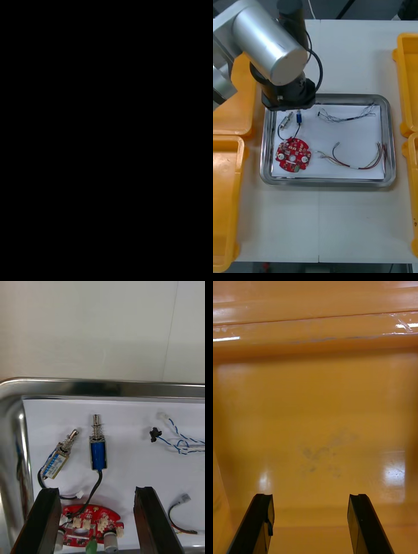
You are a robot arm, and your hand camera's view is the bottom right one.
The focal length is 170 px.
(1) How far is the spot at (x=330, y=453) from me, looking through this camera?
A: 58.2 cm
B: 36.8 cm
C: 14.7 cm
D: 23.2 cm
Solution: D
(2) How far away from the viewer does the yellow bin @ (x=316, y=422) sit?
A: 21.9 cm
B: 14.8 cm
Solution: A
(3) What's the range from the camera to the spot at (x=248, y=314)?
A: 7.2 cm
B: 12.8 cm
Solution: B
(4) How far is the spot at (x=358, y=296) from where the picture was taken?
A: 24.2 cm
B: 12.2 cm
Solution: B
